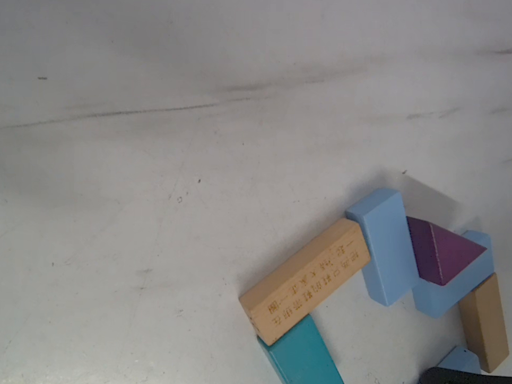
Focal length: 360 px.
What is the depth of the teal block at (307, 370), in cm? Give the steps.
Physical span ≈ 3.2 cm
Opposite edges: (283, 383), (332, 358)
Span in the image = √((332 − 283)² + (383 − 358)²) = 55 px
Distance from the camera = focal length × physical span ÷ span in the image = 360 × 3.2 ÷ 55 = 20.9 cm
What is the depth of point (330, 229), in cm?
20.0
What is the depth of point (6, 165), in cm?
13.8
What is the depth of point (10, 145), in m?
0.137
